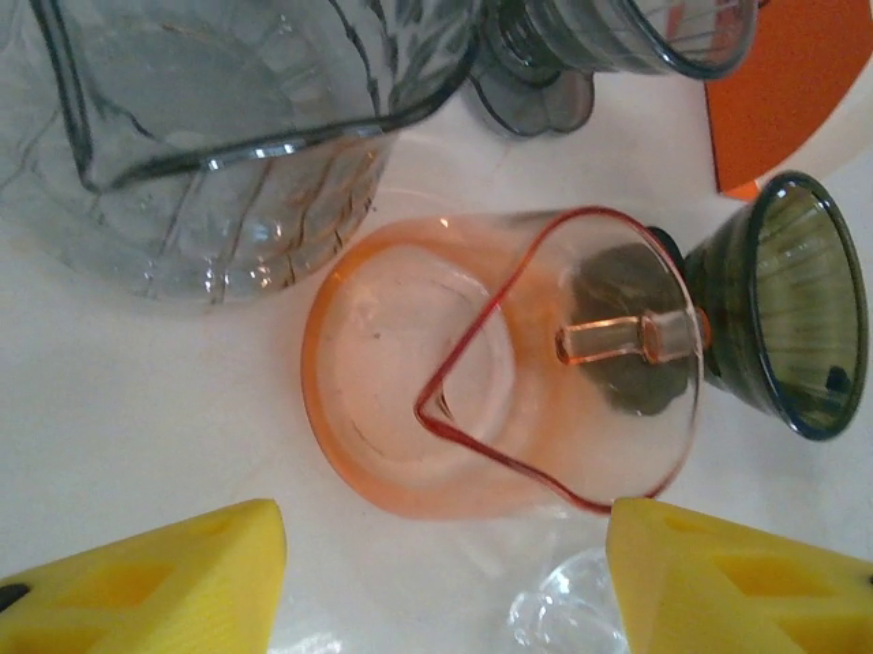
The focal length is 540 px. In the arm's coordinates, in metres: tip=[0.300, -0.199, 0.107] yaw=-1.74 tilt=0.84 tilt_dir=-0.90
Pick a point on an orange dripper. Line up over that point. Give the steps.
Orange dripper: at (505, 369)
Spot straight below the gripper: (273, 474)
Error right in the image ≈ 0.096 m
Error up in the image ≈ 0.035 m
Image right, in the arm's axes = (cos(yaw), sin(yaw)) = (cos(-1.74), sin(-1.74)) = (-0.168, -0.986)
Image up, in the arm's axes = (-sin(yaw), cos(yaw)) = (0.986, -0.168)
Move = error right * image right + error up * image up = 0.096 * (-0.168, -0.986) + 0.035 * (0.986, -0.168) = (0.018, -0.101) m
Target = tip + move = (0.300, -0.199) + (0.018, -0.101) = (0.318, -0.300) m
Distance to move = sqrt(0.018^2 + (-0.101)^2) = 0.103 m
Lined up to begin with (within 0.02 m)? 0.103 >= 0.02, so no
